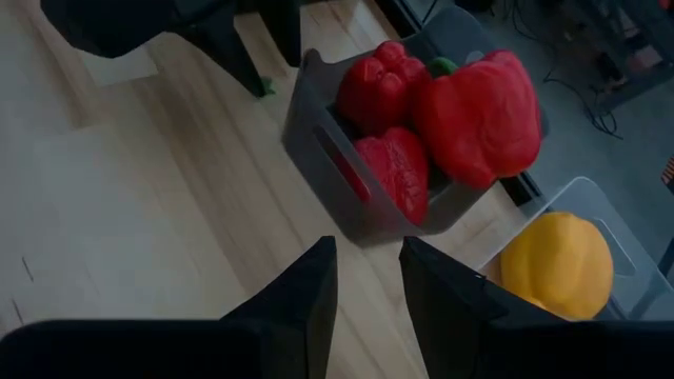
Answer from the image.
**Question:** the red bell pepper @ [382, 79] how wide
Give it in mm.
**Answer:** 60 millimetres.

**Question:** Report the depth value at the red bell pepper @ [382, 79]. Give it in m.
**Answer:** 0.230 metres.

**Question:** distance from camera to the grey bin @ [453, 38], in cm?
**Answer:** 30.7 centimetres.

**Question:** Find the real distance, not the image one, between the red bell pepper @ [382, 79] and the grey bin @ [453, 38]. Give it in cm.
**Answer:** 12.3 centimetres.

